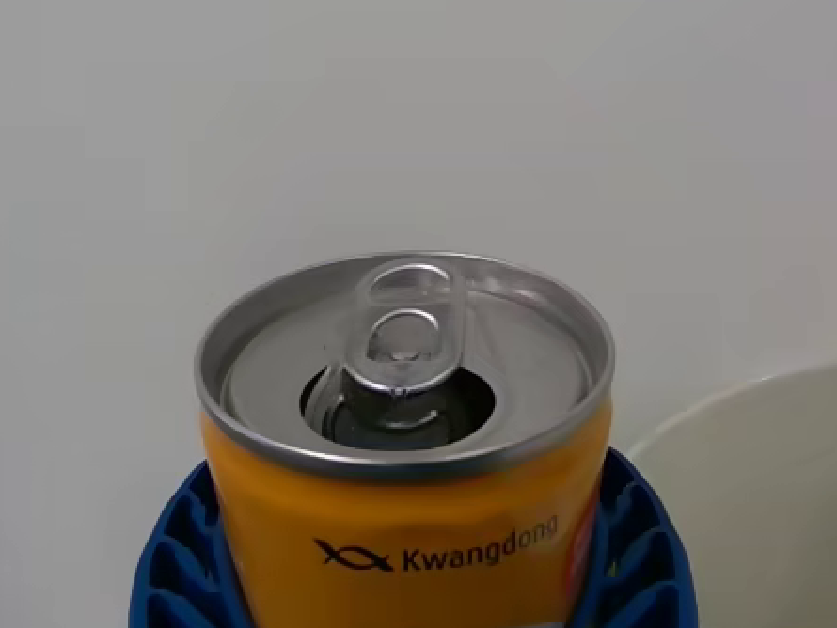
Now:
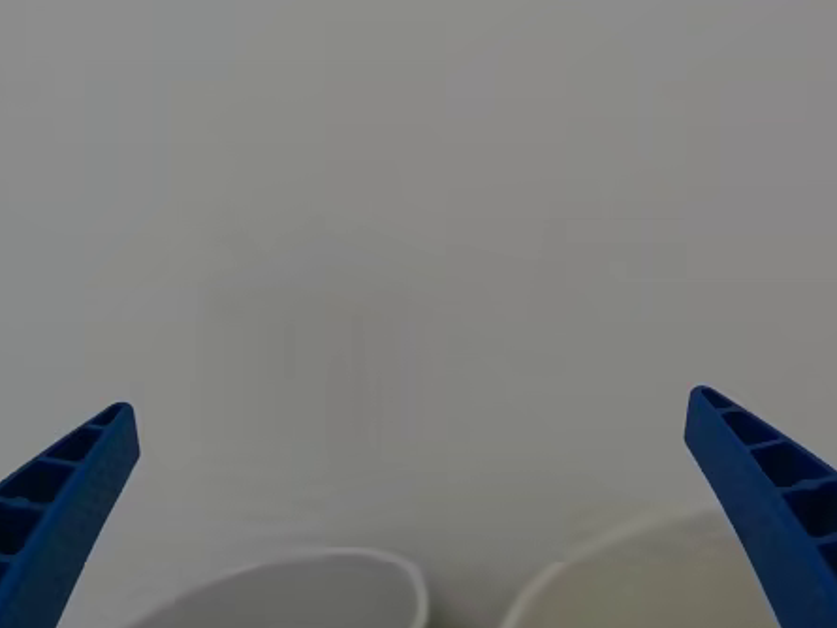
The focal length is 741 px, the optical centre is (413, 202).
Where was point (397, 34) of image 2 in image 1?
[401, 12]
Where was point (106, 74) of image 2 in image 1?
[115, 93]
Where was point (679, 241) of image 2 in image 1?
[699, 164]
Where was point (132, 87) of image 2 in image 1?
[145, 102]
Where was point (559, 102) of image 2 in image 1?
[568, 53]
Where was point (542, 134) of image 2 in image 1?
[557, 85]
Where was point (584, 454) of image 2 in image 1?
[638, 369]
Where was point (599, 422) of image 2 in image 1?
[648, 339]
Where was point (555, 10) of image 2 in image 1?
out of view
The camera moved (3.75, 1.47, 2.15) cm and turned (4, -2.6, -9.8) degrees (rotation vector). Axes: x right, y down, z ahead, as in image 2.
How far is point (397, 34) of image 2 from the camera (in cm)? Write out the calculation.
In image 1: (401, 12)
Lens distortion: small
Corrected for the turn = (401, 12) rotated by (-4, 2.6, 9.8) degrees = (462, 69)
Disparity in x = 462 - 397 = 65 px
Pixels from centre = 462 - 413 = 49 px
Depth = (focal length * move right - pixels from centre * move ahead) / disparity = (741 * 3.75 - 49 * 2.15) / 65 = (2778.75 - 105.35) / 65 = 2673.4 / 65 = 41.1 cm
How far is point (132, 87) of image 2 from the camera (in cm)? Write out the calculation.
In image 1: (145, 102)
Lens distortion: small
Corrected for the turn = (145, 102) rotated by (-4, 2.6, 9.8) degrees = (200, 115)
Disparity in x = 200 - 132 = 68 px
Pixels from centre = 200 - 413 = -213 px
Depth = (focal length * move right - pixels from centre * move ahead) / disparity = (741 * 3.75 - (-213) * 2.15) / 68 = (2778.75 - (-457.95)) / 68 = 3236.7 / 68 = 47.6 cm
